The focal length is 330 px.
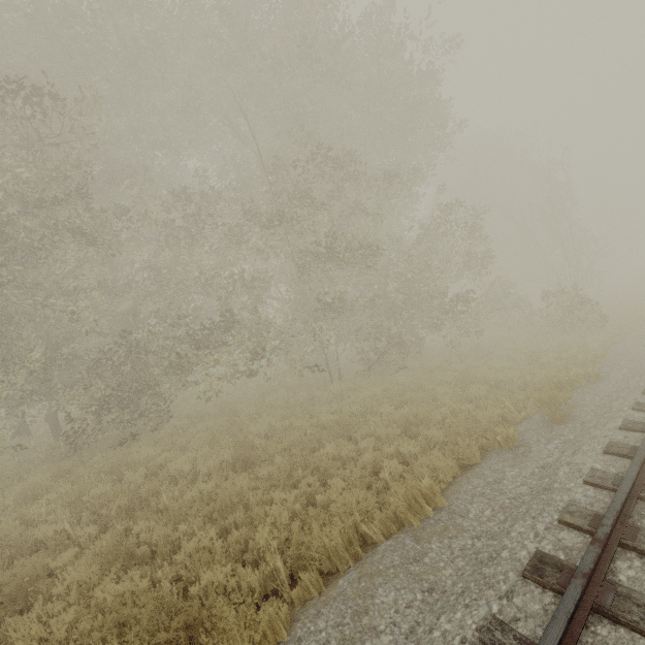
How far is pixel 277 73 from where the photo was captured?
11.7 metres

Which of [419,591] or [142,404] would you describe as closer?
[419,591]

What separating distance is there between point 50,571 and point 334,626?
484cm

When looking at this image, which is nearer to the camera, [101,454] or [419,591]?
[419,591]

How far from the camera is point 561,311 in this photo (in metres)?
15.1

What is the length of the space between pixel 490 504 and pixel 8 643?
6336 mm

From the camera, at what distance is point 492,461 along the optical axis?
5672mm

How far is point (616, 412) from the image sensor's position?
20.7 feet

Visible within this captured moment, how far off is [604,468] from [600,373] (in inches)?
189

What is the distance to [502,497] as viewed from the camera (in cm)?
472

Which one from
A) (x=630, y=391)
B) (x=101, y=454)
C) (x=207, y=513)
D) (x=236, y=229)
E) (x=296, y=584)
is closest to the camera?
(x=296, y=584)

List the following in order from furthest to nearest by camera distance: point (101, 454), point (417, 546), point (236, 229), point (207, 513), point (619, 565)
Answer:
point (236, 229) → point (101, 454) → point (207, 513) → point (417, 546) → point (619, 565)

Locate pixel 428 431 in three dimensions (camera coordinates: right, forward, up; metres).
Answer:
(2.46, 7.64, -2.53)

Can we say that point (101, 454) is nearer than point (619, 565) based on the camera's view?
No

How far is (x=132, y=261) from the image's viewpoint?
13.4m

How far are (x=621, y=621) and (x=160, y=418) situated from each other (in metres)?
11.7

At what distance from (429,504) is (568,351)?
371 inches

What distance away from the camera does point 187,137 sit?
14.0 meters

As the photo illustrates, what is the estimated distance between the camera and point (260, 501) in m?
6.15

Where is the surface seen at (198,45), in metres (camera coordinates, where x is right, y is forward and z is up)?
(-4.79, 12.76, 10.71)

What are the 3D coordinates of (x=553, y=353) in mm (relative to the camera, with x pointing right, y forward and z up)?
(8442, 12018, -1131)

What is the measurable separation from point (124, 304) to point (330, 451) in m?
9.96

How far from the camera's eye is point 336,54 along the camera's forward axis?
1342 cm
